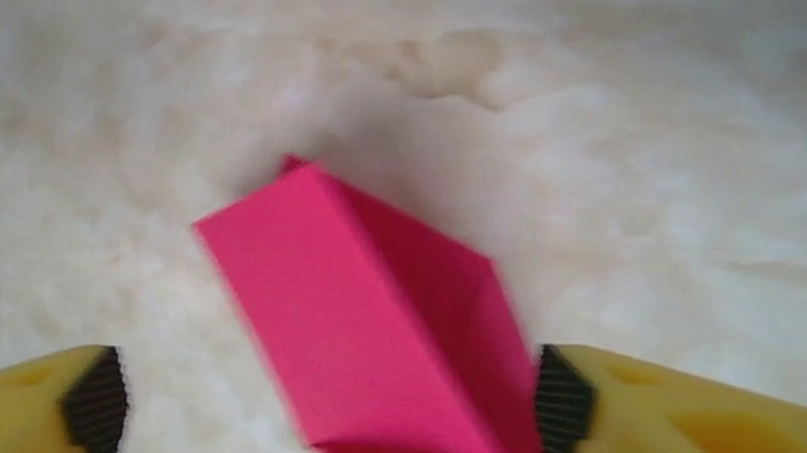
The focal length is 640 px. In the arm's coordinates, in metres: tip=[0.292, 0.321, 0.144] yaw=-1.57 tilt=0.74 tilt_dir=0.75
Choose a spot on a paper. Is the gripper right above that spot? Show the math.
Paper: pixel (362, 341)
Where the gripper would land: (543, 268)
Offset right in the image: about -0.044 m
Offset up in the image: about -0.020 m
Image right, in the arm's axes = (cos(yaw), sin(yaw)) = (cos(-1.57), sin(-1.57)) = (0.001, -1.000)
Image up, in the arm's axes = (-sin(yaw), cos(yaw)) = (1.000, 0.001)
Move = offset right * image right + offset up * image up = -0.044 * (0.001, -1.000) + (-0.020) * (1.000, 0.001) = (-0.020, 0.044) m
Target = tip + move = (0.292, 0.321) + (-0.020, 0.044) = (0.272, 0.365) m
Distance to move = sqrt((-0.020)^2 + 0.044^2) = 0.048 m
Lined up (within 0.02 m)? 0.048 >= 0.02, so no
